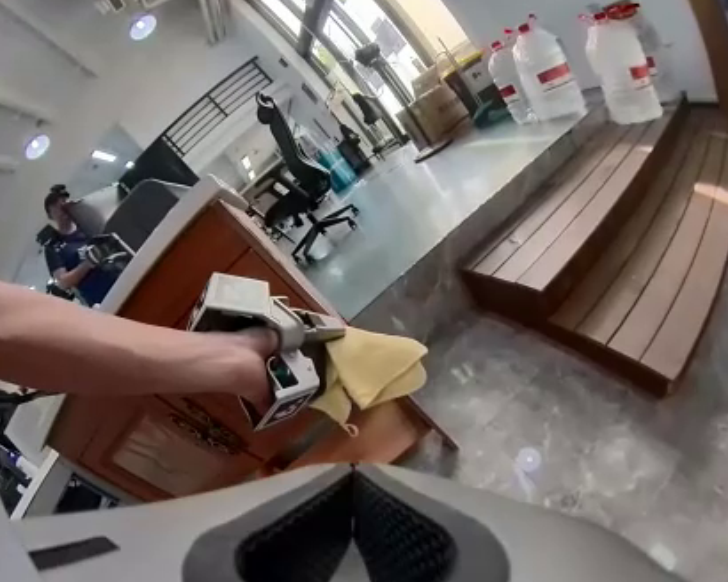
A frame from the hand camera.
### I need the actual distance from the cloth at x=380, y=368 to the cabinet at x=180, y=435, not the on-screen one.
1.2 ft

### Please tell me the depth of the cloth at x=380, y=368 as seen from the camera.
1.2 ft

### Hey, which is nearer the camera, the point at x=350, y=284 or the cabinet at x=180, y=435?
the cabinet at x=180, y=435

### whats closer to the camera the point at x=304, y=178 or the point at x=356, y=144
the point at x=304, y=178

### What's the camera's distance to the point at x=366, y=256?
3.9 ft

